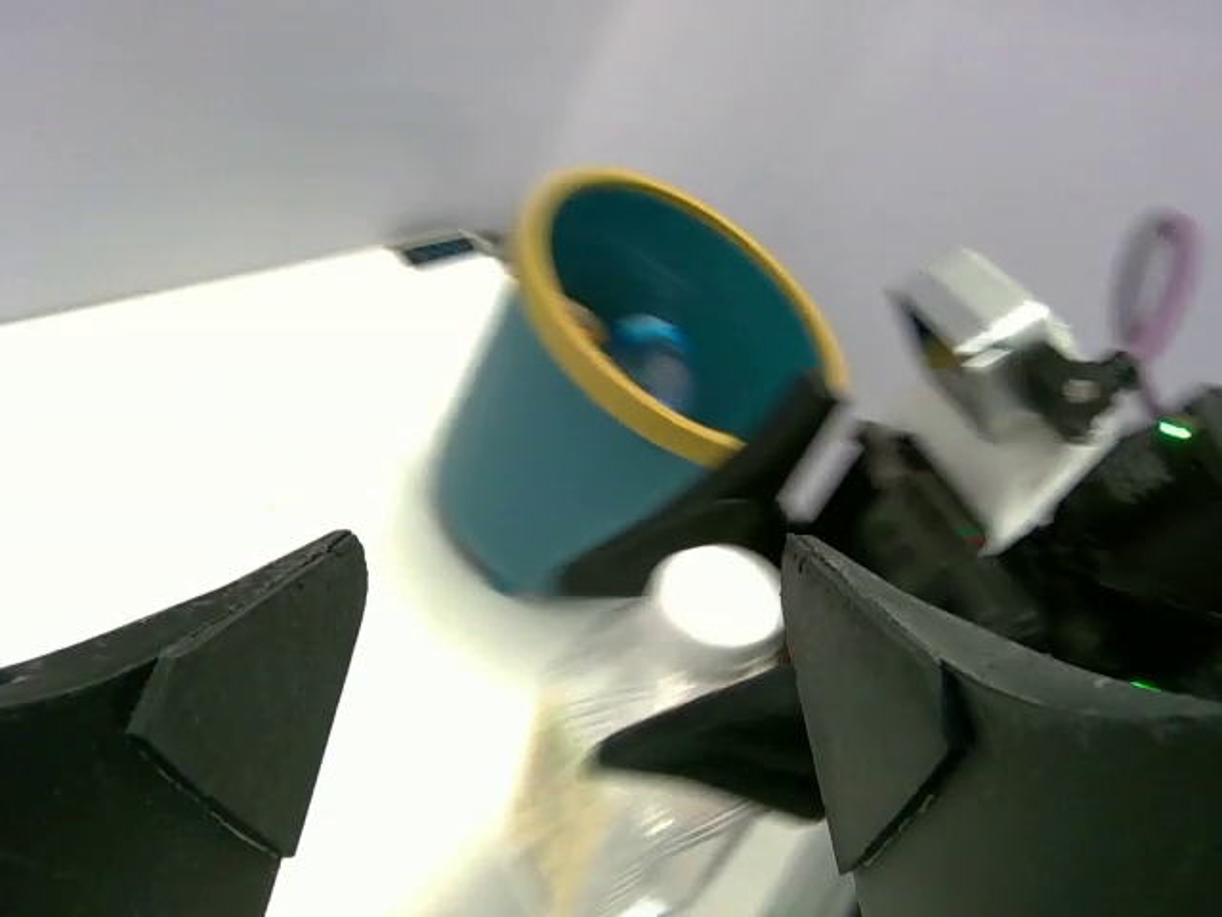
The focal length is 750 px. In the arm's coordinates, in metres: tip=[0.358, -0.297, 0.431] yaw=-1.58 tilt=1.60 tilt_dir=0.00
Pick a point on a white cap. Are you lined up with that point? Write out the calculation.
White cap: pixel (715, 593)
Spot straight below the gripper: (244, 910)
Error right in the picture ≈ 0.079 m
Error up in the picture ≈ 0.042 m
Picture right, in the arm's axes = (cos(yaw), sin(yaw)) = (cos(-1.58), sin(-1.58)) = (-0.009, -1.000)
Picture up, in the arm's axes = (-sin(yaw), cos(yaw)) = (1.000, -0.009)
Move = error right × picture right + error up × picture up = 0.079 × (-0.009, -1.000) + 0.042 × (1.000, -0.009) = (0.041, -0.079) m
Target = tip + move = (0.358, -0.297) + (0.041, -0.079) = (0.399, -0.376) m
Length of the move = √(0.041² + (-0.079)²) = 0.089 m
Lined up (within 0.02 m)? 0.089 ≥ 0.02, so no
